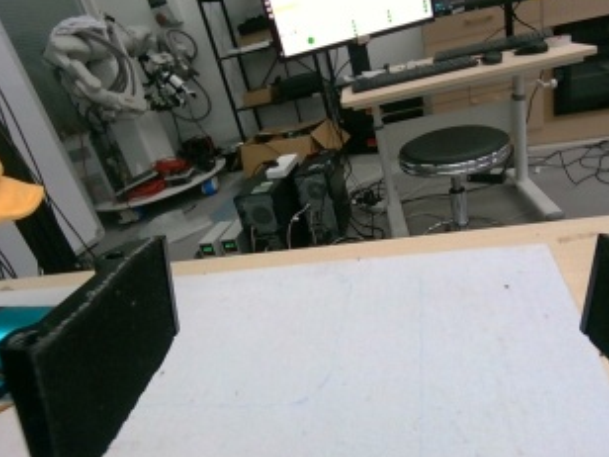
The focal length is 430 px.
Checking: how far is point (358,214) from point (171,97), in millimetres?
The distance is about 1700 mm.
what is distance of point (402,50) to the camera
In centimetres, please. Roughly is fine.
Close to 291 cm.
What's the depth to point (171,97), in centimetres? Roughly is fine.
It's about 305 cm away.
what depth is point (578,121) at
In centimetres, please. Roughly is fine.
Around 230 cm.
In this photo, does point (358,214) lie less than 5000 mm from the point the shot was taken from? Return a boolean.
true
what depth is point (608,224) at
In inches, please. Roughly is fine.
I'd say 18 in.
